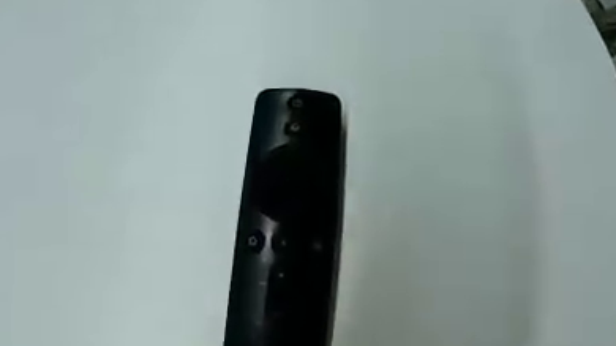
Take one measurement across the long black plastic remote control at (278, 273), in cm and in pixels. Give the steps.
Real span ≈ 3.8 cm
Edges: (232, 266), (337, 282)
Span in pixels = √((337 − 232)² + (282 − 266)²) = 106 px
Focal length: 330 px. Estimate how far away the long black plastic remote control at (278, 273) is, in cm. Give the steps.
Distance = focal length × real span ÷ span in pixels = 330 × 3.8 ÷ 106 = 11.8 cm
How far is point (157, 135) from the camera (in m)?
0.148
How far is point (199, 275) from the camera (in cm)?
13.3
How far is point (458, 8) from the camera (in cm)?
16.3
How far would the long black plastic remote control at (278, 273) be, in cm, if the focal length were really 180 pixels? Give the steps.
Distance = focal length × real span ÷ span in pixels = 180 × 3.8 ÷ 106 = 6.5 cm
